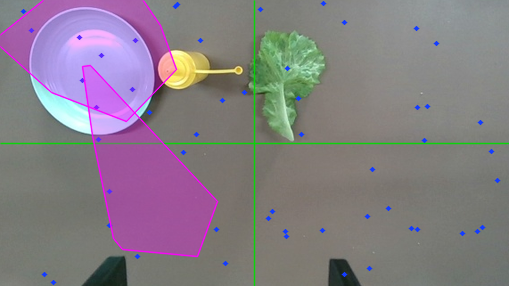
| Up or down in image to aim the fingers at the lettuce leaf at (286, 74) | up |
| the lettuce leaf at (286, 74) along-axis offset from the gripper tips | 0.399 metres |
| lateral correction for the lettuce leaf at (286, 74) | right |
